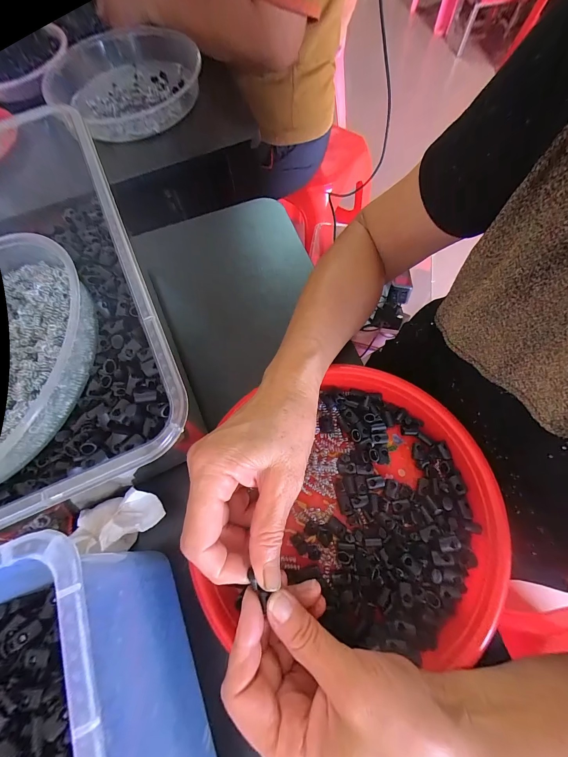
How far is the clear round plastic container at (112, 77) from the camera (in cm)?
44.2
